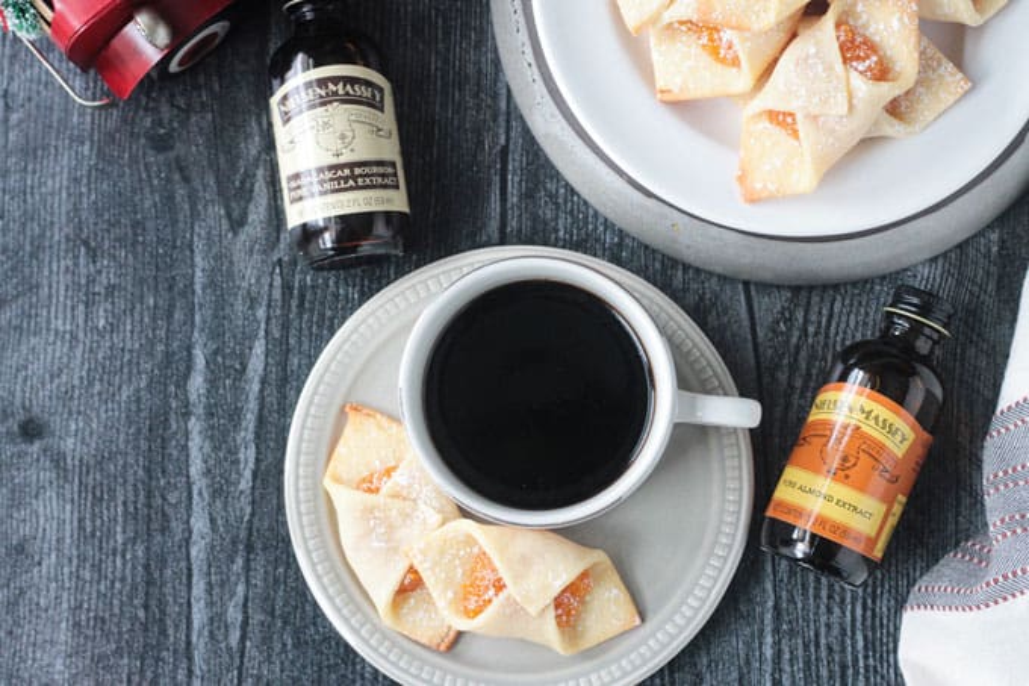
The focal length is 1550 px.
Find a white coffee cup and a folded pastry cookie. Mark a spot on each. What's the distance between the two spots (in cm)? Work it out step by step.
White coffee cup: at (654, 358), depth ≈ 49.7 cm
Folded pastry cookie: at (386, 520), depth ≈ 52.9 cm
Offset in the image plane ≈ 10.5 cm
Depth offset = 52.9 − 49.7 = 3.2 cm
Distance = √(offset in the image plane² + depth offset²) = √(10.5² + 3.2²) = 11.0 cm
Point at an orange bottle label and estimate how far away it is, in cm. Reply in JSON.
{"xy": [851, 468], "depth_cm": 51.4}
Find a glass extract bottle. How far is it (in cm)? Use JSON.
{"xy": [861, 447], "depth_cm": 51.4}
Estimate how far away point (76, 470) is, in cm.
57.4
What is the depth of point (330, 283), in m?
0.57
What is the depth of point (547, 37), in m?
0.52
